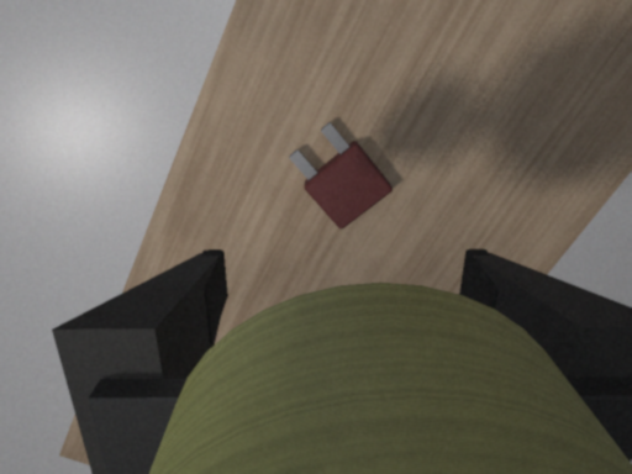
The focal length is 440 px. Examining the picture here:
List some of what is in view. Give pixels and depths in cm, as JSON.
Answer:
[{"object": "plug", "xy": [343, 180], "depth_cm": 23.6}]

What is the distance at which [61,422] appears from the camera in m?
0.321

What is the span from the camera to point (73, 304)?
281 millimetres

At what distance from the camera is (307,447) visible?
4.1 centimetres

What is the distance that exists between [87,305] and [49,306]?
0.078ft

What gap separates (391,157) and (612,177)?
12.7cm

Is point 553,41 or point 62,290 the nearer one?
point 553,41

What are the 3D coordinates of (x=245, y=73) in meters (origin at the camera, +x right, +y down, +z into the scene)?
(-0.036, -0.084, 0.226)

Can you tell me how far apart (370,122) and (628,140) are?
0.467ft

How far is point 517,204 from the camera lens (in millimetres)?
257

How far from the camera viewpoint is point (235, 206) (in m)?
0.255

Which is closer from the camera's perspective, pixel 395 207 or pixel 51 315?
pixel 395 207

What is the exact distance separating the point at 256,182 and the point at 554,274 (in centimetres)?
19.3

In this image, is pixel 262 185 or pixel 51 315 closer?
pixel 262 185

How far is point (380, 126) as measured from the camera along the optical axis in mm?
238

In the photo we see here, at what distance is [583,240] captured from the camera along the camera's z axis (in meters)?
0.267

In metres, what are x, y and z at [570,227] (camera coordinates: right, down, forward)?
(0.152, -0.005, 0.263)

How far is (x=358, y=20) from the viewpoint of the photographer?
0.217 metres
